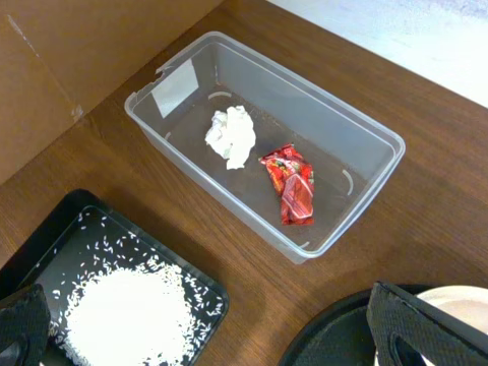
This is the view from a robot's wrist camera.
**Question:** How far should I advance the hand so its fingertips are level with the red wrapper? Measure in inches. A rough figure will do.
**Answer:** 14 in

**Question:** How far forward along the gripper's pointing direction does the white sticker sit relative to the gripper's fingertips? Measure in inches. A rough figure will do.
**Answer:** 18 in

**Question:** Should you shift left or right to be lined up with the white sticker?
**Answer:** left

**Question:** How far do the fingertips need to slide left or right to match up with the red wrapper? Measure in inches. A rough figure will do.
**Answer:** right 4 in

